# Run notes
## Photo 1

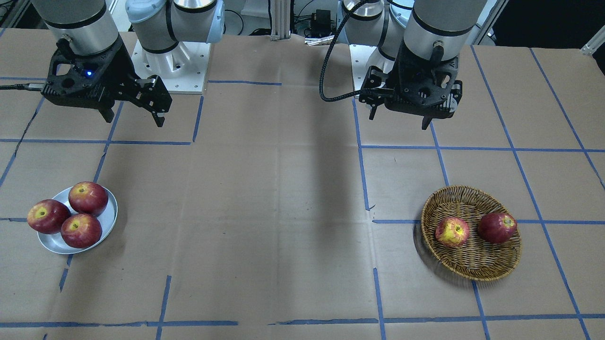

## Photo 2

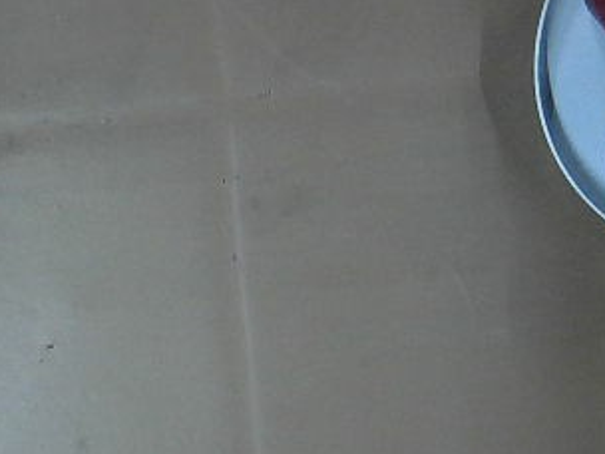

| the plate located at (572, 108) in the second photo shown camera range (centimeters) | 44 |
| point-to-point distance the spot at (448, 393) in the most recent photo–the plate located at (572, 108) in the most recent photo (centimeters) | 15 |
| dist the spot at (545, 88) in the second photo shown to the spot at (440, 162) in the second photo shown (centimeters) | 6 |
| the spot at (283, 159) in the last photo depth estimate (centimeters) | 44 |
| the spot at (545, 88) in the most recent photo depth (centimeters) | 44 |
